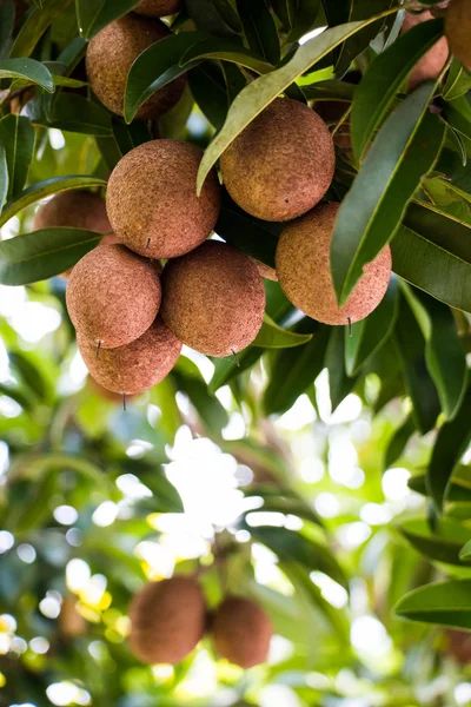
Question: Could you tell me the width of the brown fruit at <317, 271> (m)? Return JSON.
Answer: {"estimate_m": 0.063}

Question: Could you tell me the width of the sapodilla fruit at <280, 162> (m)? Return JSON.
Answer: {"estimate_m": 0.063}

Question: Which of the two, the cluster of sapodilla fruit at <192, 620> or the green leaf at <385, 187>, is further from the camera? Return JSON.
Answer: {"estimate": "cluster of sapodilla fruit"}

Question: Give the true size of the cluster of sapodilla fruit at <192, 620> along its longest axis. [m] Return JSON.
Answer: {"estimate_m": 0.132}

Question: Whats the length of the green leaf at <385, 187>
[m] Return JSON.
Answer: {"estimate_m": 0.113}

